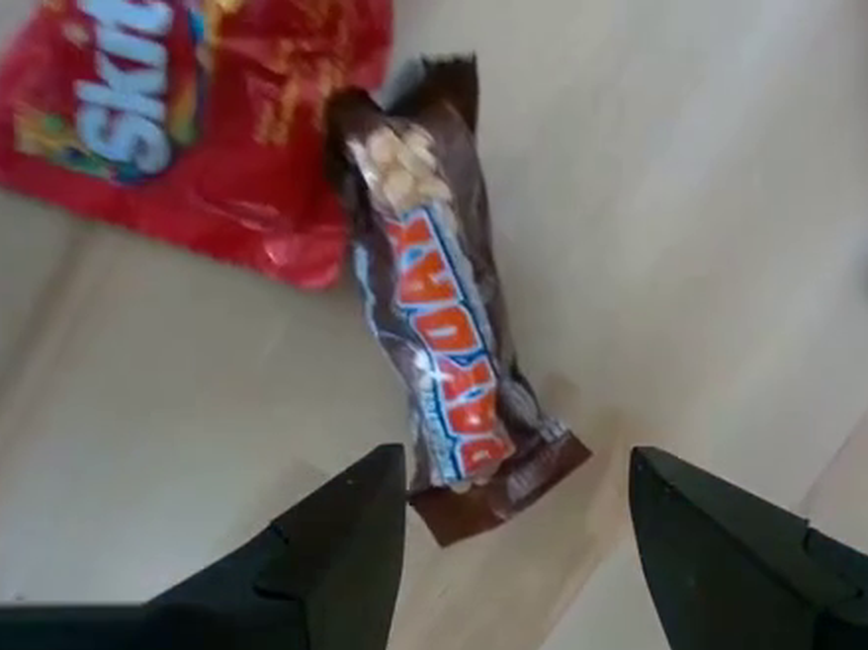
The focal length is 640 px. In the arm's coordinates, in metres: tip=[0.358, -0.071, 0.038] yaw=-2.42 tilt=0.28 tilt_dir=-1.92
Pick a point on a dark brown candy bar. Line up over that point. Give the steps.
Dark brown candy bar: pixel (439, 338)
Where the gripper would land: (489, 437)
Error right in the image ≈ -0.011 m
Error up in the image ≈ 0.021 m
Image right, in the arm's axes = (cos(yaw), sin(yaw)) = (cos(-2.42), sin(-2.42)) = (-0.751, -0.661)
Image up, in the arm's axes = (-sin(yaw), cos(yaw)) = (0.661, -0.751)
Move = error right · image right + error up · image up = -0.011 · (-0.751, -0.661) + 0.021 · (0.661, -0.751) = (0.022, -0.009) m
Target = tip + move = (0.358, -0.071) + (0.022, -0.009) = (0.380, -0.080) m
Length of the move = √(0.022² + (-0.009)²) = 0.024 m
Lined up before moving (within 0.02 m)? 0.024 ≥ 0.02, so no
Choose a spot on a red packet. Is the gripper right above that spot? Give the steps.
Red packet: pixel (163, 99)
Where the gripper would land: (489, 437)
Error right in the image ≈ -0.056 m
Error up in the image ≈ 0.063 m
Image right, in the arm's axes = (cos(yaw), sin(yaw)) = (cos(-2.42), sin(-2.42)) = (-0.751, -0.661)
Image up, in the arm's axes = (-sin(yaw), cos(yaw)) = (0.661, -0.751)
Move = error right · image right + error up · image up = -0.056 · (-0.751, -0.661) + 0.063 · (0.661, -0.751) = (0.084, -0.010) m
Target = tip + move = (0.358, -0.071) + (0.084, -0.010) = (0.442, -0.081) m
Length of the move = √(0.084² + (-0.010)²) = 0.085 m
Lined up (within 0.02 m)? 0.085 ≥ 0.02, so no
